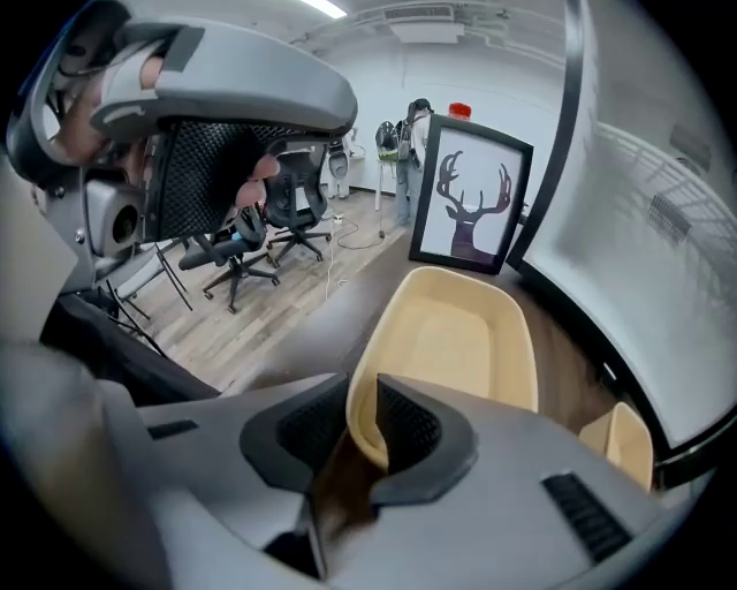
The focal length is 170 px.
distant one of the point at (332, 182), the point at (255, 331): The point at (332, 182)
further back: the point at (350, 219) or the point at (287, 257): The point at (350, 219)
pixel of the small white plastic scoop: Small white plastic scoop not found
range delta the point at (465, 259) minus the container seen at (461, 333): 0.1 metres
